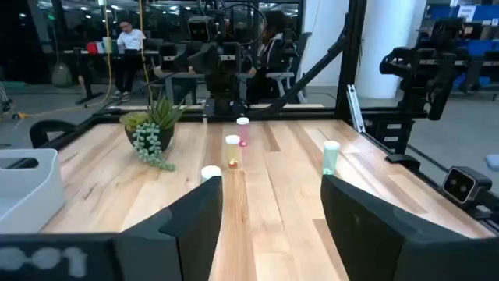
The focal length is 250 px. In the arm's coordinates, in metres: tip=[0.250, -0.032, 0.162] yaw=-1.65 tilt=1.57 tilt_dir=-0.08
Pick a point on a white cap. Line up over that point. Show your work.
White cap: pixel (232, 139)
Where the gripper would land: below the image
Gap right in the image ~ -0.043 m
Gap up in the image ~ 0.349 m
Image right, in the arm's axes = (cos(yaw), sin(yaw)) = (cos(-1.65), sin(-1.65)) = (-0.079, -0.997)
Image up, in the arm's axes = (-sin(yaw), cos(yaw)) = (0.997, -0.079)
Move = gap right * image right + gap up * image up = -0.043 * (-0.079, -0.997) + 0.349 * (0.997, -0.079) = (0.351, 0.015) m
Goal = tip + move = (0.250, -0.032) + (0.351, 0.015) = (0.601, -0.017) m
Distance to move = sqrt(0.351**2 + 0.015**2) = 0.351 m
Lined up before the move (within 0.02 m)? 0.351 >= 0.02, so no
